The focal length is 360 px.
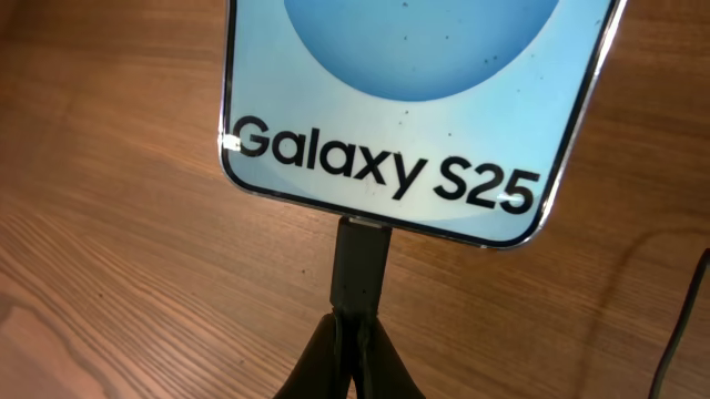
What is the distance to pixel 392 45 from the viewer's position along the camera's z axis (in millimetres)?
68

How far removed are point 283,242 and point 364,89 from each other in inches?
11.55

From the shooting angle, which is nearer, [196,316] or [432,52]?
[432,52]

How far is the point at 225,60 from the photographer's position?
76 mm

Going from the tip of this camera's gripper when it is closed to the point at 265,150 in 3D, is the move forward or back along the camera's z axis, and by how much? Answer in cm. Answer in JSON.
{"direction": "back", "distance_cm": 1.7}

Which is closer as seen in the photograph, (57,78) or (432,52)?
(432,52)

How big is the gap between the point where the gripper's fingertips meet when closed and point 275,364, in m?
0.262

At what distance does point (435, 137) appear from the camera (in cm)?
7.1

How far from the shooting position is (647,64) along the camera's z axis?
0.949ft

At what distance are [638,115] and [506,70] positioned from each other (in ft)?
0.977

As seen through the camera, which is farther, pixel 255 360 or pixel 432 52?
pixel 255 360

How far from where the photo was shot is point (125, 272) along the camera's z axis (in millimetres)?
401

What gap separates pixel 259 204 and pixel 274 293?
91 millimetres

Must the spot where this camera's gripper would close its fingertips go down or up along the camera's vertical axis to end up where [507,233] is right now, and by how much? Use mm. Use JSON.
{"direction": "up", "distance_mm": 28}

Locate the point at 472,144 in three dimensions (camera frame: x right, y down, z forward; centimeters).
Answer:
(2.3, -1.0, 6.9)

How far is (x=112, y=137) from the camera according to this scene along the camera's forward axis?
18.27 inches

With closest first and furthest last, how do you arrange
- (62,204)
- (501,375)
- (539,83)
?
1. (539,83)
2. (501,375)
3. (62,204)

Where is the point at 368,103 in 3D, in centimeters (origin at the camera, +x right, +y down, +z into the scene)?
(0.3, -1.9, 7.2)

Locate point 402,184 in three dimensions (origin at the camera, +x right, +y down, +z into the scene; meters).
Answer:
(0.010, -0.003, 0.074)

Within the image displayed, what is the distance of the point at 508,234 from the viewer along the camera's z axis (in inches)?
2.86

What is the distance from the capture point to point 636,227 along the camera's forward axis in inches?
10.37

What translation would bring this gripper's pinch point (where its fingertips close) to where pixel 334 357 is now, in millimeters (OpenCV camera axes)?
(-3, -4, -26)

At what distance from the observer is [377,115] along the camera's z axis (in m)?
0.072

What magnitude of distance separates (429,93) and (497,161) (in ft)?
0.061

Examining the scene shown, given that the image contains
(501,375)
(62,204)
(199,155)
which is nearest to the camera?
(501,375)

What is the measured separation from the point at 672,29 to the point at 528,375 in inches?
11.76
